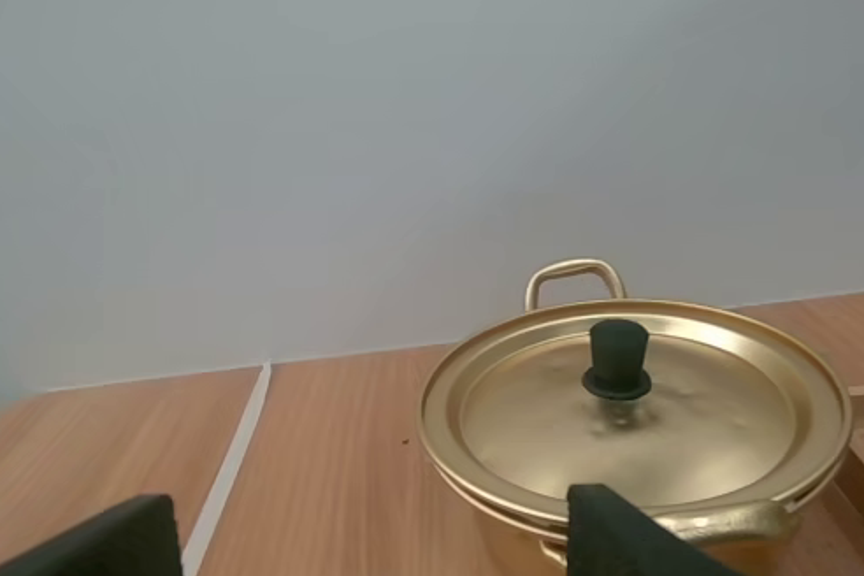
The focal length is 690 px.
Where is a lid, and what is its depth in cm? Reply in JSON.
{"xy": [684, 406], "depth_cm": 27.1}
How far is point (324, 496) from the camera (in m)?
0.371
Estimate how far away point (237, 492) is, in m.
0.382
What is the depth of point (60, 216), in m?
0.443
